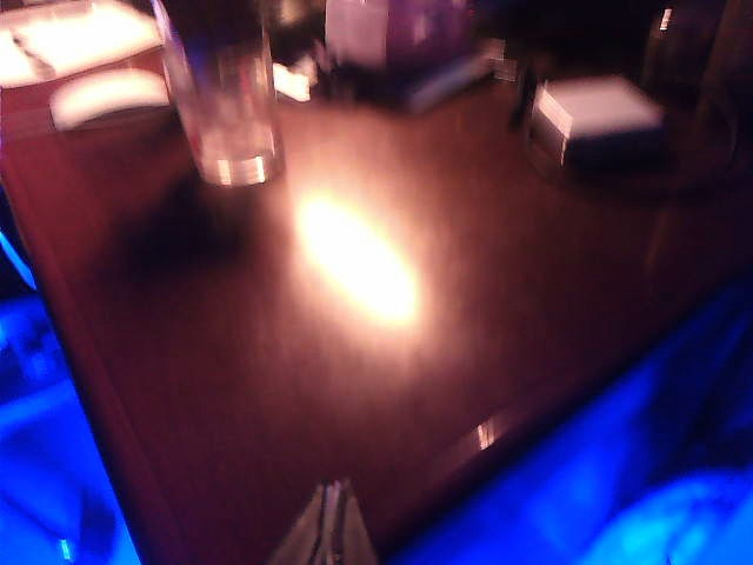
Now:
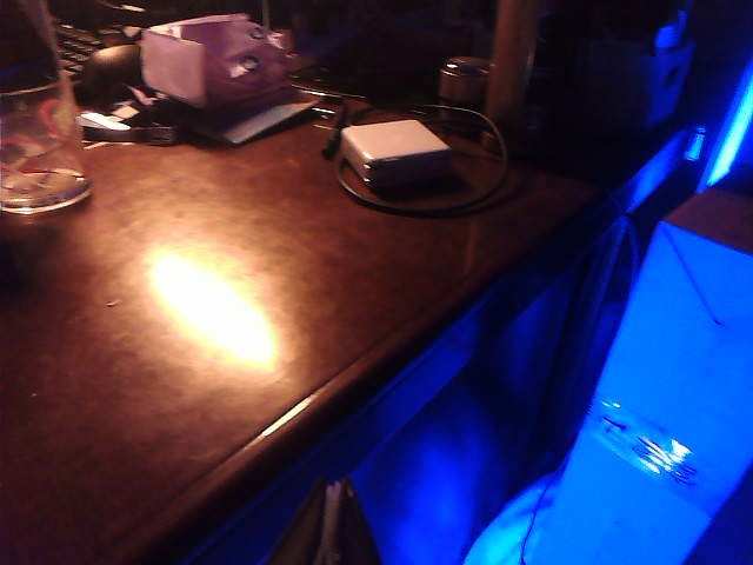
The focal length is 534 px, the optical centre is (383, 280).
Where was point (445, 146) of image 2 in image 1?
[657, 120]
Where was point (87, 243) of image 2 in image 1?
[280, 215]
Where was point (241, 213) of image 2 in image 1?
[424, 191]
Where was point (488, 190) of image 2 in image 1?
[710, 174]
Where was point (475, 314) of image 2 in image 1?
[697, 329]
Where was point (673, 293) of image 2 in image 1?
out of view
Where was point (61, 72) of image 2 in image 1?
[263, 41]
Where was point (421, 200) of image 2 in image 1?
[626, 184]
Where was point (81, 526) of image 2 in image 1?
hidden
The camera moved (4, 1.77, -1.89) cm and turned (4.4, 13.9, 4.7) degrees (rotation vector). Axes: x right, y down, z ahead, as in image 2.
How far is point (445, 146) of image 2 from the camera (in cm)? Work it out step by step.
Same point in image 1: (657, 120)
Lens distortion: small
With the camera's turn undone = (657, 120) rotated by (-4.4, -13.9, -4.7) degrees = (495, 161)
Disparity in x = 495 - 445 = 50 px
Pixels from centre = 495 - 383 = 112 px
Depth = (focal length * move right - pixels from centre * move ahead) / disparity = (534 * 4 - 112 * (-1.89)) / 50 = (2136 - (-211.68)) / 50 = 2347.68 / 50 = 47.0 cm
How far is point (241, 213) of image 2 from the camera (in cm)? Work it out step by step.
Same point in image 1: (424, 191)
Lens distortion: small
With the camera's turn undone = (424, 191) rotated by (-4.4, -13.9, -4.7) degrees = (288, 234)
Disparity in x = 288 - 241 = 47 px
Pixels from centre = 288 - 383 = -95 px
Depth = (focal length * move right - pixels from centre * move ahead) / disparity = (534 * 4 - (-95) * (-1.89)) / 47 = (2136 - 179.55) / 47 = 1956.45 / 47 = 41.6 cm
